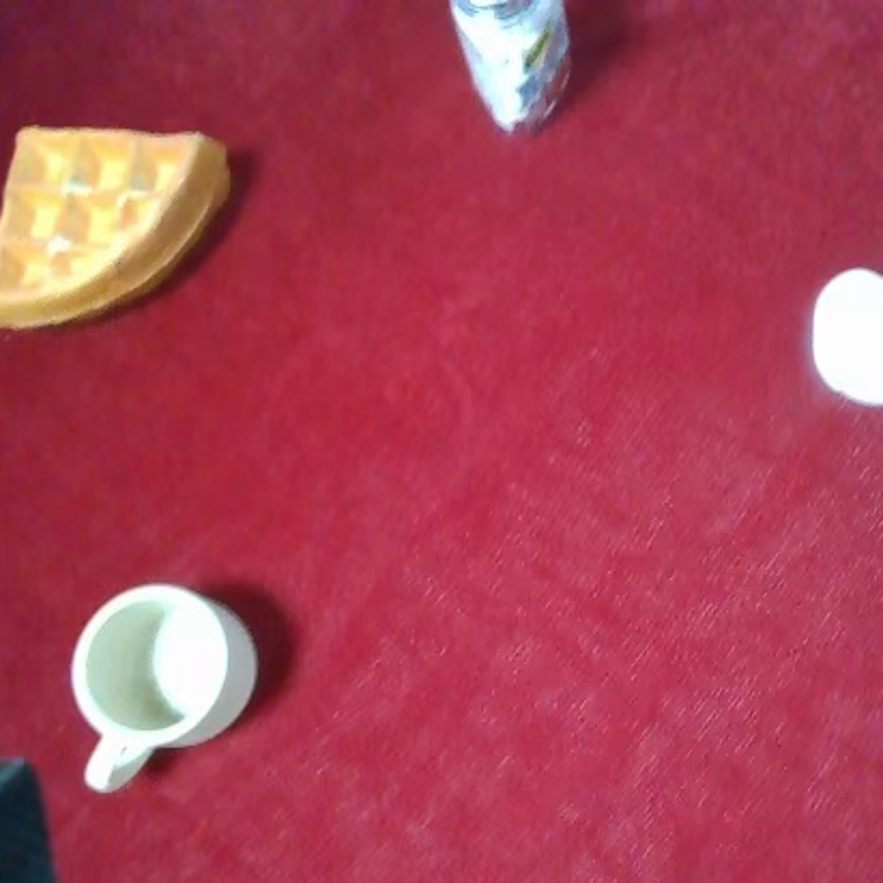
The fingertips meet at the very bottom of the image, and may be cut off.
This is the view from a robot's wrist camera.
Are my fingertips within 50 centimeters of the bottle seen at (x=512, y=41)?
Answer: yes
